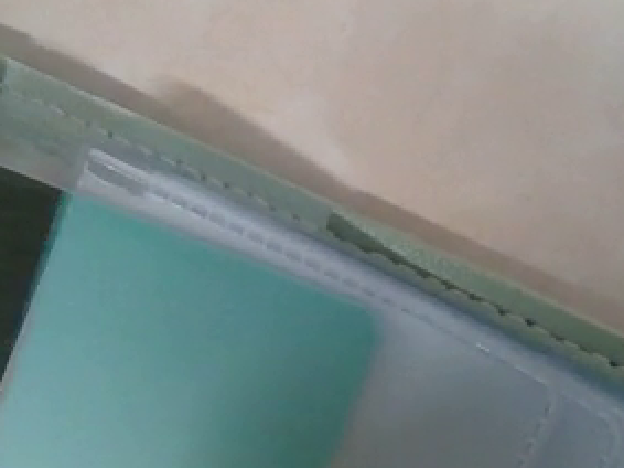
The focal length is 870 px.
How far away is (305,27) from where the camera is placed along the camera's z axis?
0.319ft

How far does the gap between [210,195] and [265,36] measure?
0.81 inches

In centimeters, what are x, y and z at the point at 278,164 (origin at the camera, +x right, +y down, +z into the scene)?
(-0.4, -0.8, 9.8)

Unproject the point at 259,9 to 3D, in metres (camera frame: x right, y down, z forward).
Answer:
(-0.006, -0.025, 0.099)

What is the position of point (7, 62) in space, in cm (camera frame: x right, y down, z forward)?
(-3.6, -2.0, 10.5)

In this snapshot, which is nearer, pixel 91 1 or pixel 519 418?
pixel 519 418

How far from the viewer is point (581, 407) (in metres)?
0.083

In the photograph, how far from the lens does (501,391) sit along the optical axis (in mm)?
85

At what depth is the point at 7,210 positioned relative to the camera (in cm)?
8.8

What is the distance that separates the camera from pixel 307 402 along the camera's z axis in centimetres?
8.7

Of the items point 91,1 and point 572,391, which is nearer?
point 572,391

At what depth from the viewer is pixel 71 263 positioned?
88 mm

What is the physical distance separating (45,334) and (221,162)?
0.088 feet

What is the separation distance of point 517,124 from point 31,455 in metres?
0.062

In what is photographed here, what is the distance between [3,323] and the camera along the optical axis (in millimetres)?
90

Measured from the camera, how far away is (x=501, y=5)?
0.091 meters

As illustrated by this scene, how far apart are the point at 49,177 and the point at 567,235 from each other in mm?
53

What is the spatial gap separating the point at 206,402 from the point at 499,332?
31 mm

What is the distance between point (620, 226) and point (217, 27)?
0.049 meters

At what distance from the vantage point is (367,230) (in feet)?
0.306
